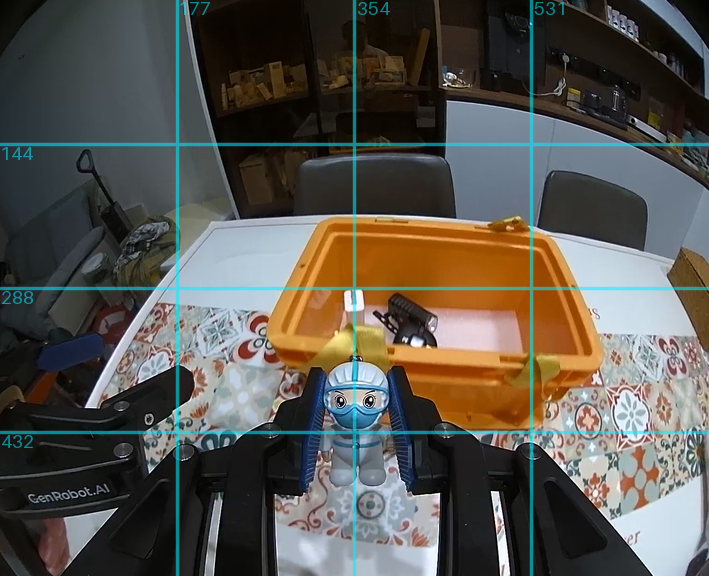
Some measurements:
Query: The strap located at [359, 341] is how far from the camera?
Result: 8.1 in.
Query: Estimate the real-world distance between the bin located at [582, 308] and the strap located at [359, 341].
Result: 8.5 in.
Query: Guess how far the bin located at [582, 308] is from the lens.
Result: 8.4 in.
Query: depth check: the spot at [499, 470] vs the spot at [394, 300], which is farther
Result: The spot at [394, 300].
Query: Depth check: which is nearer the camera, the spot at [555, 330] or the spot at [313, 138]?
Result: The spot at [555, 330].
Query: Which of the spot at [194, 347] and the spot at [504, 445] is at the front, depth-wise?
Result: The spot at [504, 445].
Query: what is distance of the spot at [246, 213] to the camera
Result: 48.3 in.
